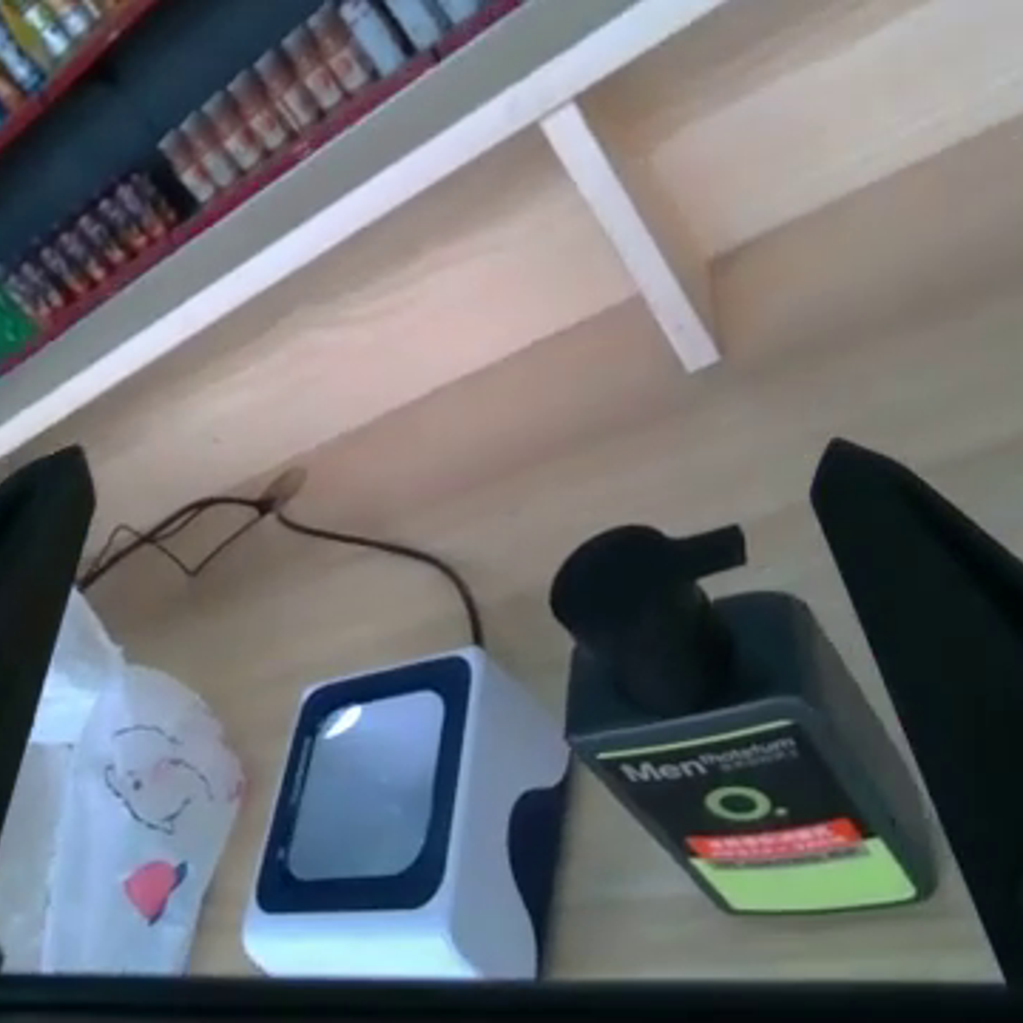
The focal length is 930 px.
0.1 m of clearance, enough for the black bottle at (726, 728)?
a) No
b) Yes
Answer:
b
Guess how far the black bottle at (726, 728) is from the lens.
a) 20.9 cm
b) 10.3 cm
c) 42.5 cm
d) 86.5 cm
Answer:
a
